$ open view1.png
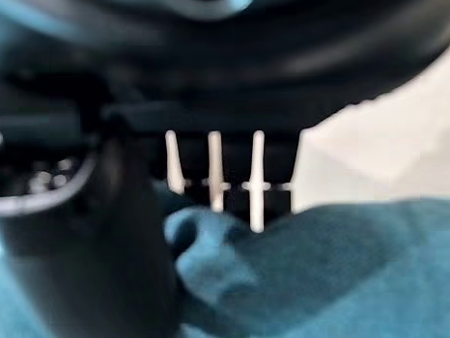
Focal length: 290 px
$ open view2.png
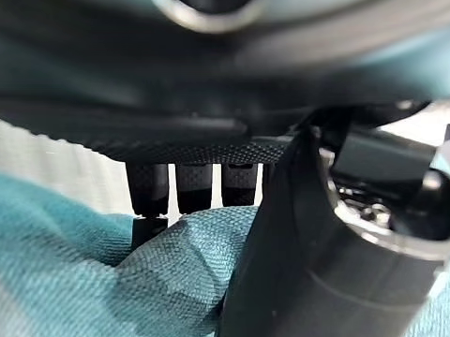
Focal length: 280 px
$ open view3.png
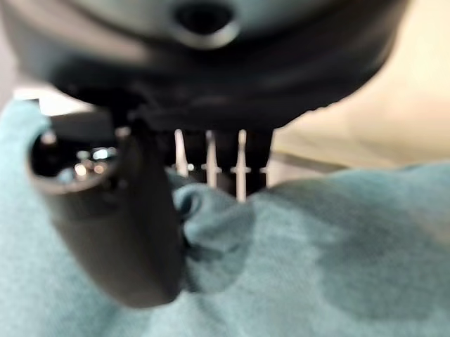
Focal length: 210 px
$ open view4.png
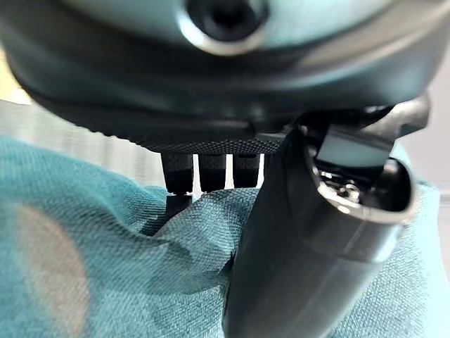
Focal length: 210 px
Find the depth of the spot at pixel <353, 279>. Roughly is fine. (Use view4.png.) The spot at pixel <353, 279> has a depth from the camera of 7cm.
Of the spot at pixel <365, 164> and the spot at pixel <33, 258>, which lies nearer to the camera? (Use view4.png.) Between the spot at pixel <365, 164> and the spot at pixel <33, 258>, the one closer to the camera is the spot at pixel <365, 164>.
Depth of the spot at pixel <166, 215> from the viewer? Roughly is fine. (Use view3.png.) The spot at pixel <166, 215> lies at roughly 8cm from the camera.
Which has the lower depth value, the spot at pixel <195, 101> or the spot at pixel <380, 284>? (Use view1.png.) Comparing how far the spot at pixel <195, 101> and the spot at pixel <380, 284> are from the camera, the nearer is the spot at pixel <195, 101>.
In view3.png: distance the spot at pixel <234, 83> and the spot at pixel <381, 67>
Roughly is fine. The distance from the spot at pixel <234, 83> to the spot at pixel <381, 67> is 4cm.
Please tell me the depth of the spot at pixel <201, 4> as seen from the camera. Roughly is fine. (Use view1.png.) The camera is separated from the spot at pixel <201, 4> by 5cm.
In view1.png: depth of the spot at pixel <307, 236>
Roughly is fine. Looking through the camera, the spot at pixel <307, 236> is about 10cm away.
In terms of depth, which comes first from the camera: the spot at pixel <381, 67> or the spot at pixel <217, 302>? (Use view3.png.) Comparing the spot at pixel <381, 67> and the spot at pixel <217, 302>, the smaller distance from the camera belongs to the spot at pixel <381, 67>.
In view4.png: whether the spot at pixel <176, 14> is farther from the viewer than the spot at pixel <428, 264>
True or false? false
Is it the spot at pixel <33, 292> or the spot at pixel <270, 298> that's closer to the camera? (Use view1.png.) The spot at pixel <33, 292> and the spot at pixel <270, 298> differ in depth, and the closer of them is the spot at pixel <33, 292>.
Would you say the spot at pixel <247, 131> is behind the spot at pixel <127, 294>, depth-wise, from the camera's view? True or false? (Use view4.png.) false
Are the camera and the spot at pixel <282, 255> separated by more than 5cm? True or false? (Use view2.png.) true
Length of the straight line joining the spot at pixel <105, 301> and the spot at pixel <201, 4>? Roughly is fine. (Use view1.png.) The spot at pixel <201, 4> lies at a distance from the spot at pixel <105, 301> of about 6cm.
